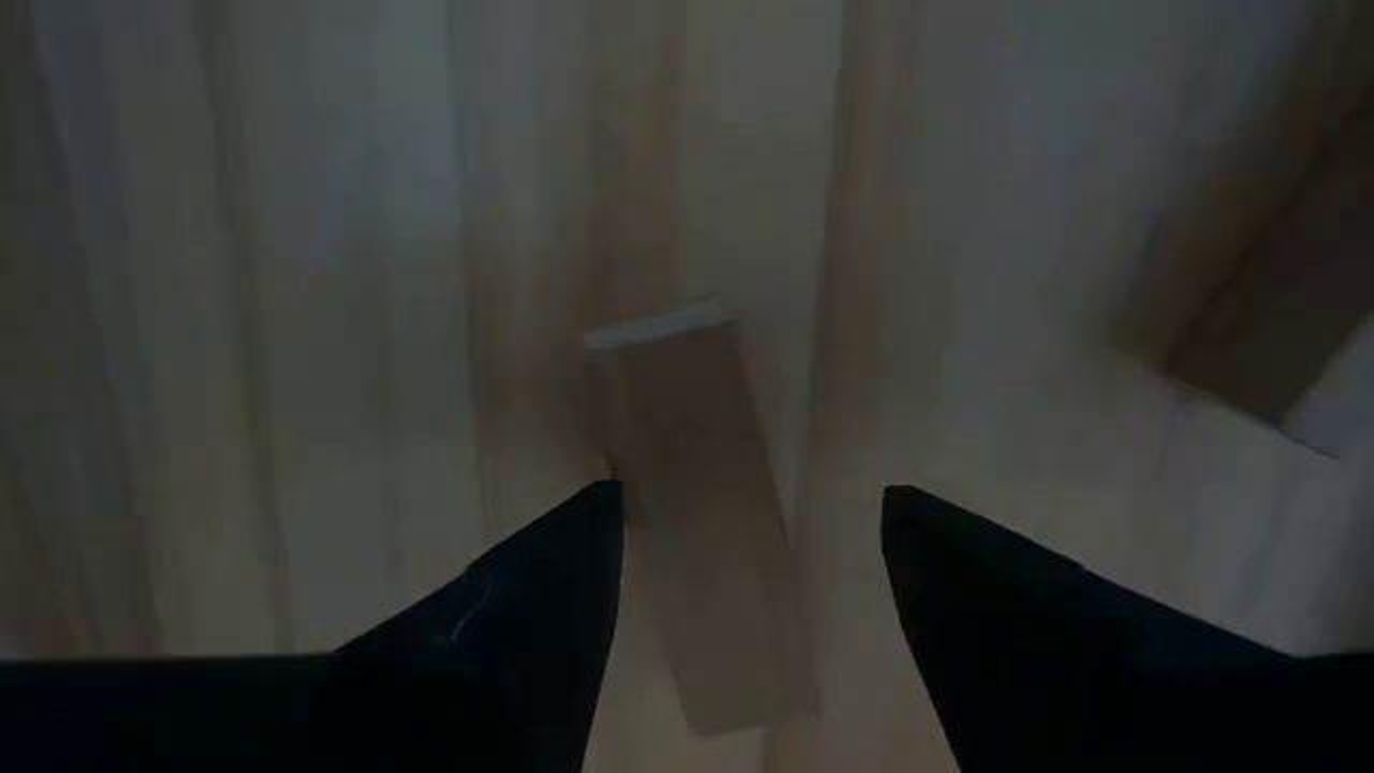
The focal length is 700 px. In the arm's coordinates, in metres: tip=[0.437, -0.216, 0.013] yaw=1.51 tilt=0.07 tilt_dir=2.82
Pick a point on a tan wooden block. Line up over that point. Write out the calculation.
Tan wooden block: pixel (692, 484)
Going straight down, the gripper lands at: (755, 483)
Error right in the image ≈ -0.011 m
Error up in the image ≈ -0.001 m
Image right, in the arm's axes = (cos(yaw), sin(yaw)) = (cos(1.51), sin(1.51)) = (0.061, 0.998)
Image up, in the arm's axes = (-sin(yaw), cos(yaw)) = (-0.998, 0.061)
Move = error right × image right + error up × image up = -0.011 × (0.061, 0.998) + (-0.001) × (-0.998, 0.061) = (0.000, -0.011) m
New position = tip + move = (0.437, -0.216) + (0.000, -0.011) = (0.437, -0.227) m
Length of the move = √(0.000² + (-0.011)²) = 0.011 m
Lined up already (within 0.02 m)? 0.011 < 0.02, so yes
